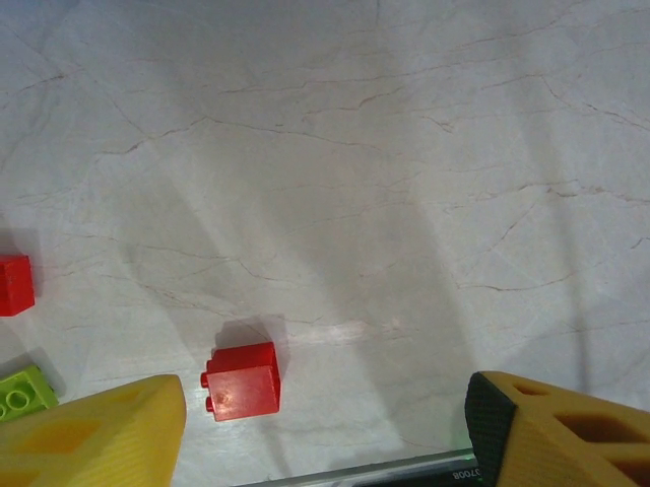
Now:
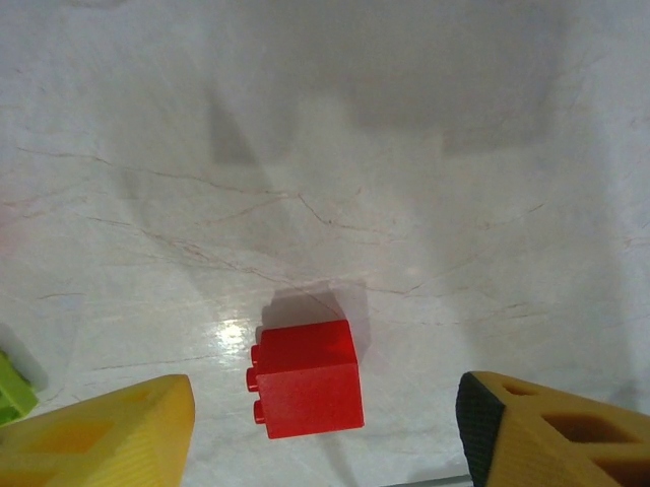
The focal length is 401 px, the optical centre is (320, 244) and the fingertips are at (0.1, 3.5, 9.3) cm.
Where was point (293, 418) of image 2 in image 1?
[230, 406]
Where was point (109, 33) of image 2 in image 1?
[122, 167]
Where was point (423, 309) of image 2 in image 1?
[324, 334]
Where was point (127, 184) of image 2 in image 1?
[129, 253]
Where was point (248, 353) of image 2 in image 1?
[204, 365]
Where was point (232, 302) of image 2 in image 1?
[194, 330]
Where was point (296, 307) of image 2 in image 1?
[237, 334]
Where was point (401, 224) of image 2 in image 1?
[304, 276]
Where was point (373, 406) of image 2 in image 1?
[296, 407]
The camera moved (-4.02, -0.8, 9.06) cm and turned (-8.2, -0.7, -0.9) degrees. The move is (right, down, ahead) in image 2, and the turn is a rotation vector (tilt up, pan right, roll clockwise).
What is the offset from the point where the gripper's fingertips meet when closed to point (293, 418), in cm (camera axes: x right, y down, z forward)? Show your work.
Same point in image 1: (230, 406)
Lens distortion: small
Corrected for the turn = (230, 406) rotated by (8.2, 0.7, 0.9) degrees = (237, 341)
Disparity in y = 341 - 418 = -77 px
Pixels from centre = 341 - 244 = 97 px
Depth = (focal length * move down - pixels from centre * move ahead) / disparity = (401 * (-0.8) - 97 * 9.06) / (-77) = (-320.8 - 878.82) / (-77) = -1199.62 / (-77) = 15.6 cm
Right of the camera = (x - centre x) * depth / focal length = (293 - 320) * 15.6 / 401 = -1.1 cm
Down from the camera = (y - centre y) * depth / focal length = (418 - 244) * 15.6 / 401 = 6.8 cm
From the fingertips = (right, down, depth) - fingertips = (-1.1, 6.8, 15.6) - (0.1, 3.5, 9.3) = (-1.2, 3.3, 6.3) cm
Between the fingers? no
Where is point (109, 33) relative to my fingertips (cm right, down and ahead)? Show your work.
Same point in image 1: (122, 167)
Lens distortion: small
Corrected for the turn = (122, 167) rotated by (8.2, 0.7, 0.9) degrees = (122, 103)
Disparity in y = 103 - 33 = 70 px
Pixels from centre = 103 - 244 = -141 px
Depth = (focal length * move down - pixels from centre * move ahead) / disparity = (401 * (-0.8) - (-141) * 9.06) / 70 = (-320.8 - (-1277.46)) / 70 = 956.66 / 70 = 13.7 cm
Right of the camera = (x - centre x) * depth / focal length = (109 - 320) * 13.7 / 401 = -7.2 cm
Down from the camera = (y - centre y) * depth / focal length = (33 - 244) * 13.7 / 401 = -7.2 cm
From the fingertips = (right, down, depth) - fingertips = (-7.2, -7.2, 13.7) - (0.1, 3.5, 9.3) = (-7.3, -10.7, 4.4) cm
Between the fingers? no
